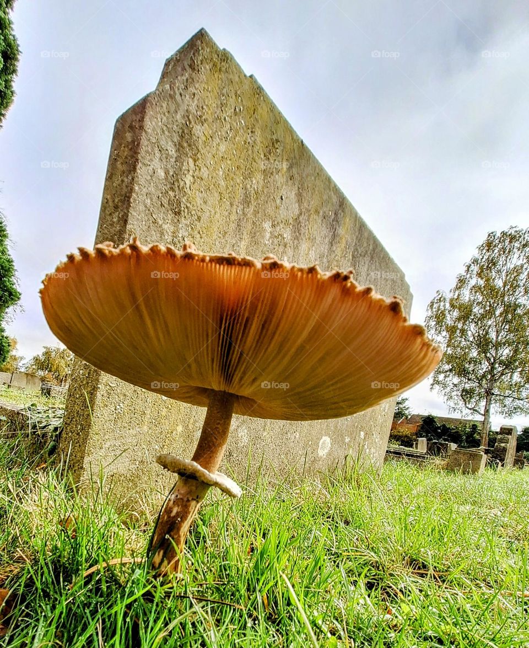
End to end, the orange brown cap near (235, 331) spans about 14.9 centimeters.
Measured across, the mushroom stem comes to 1.4 centimeters.
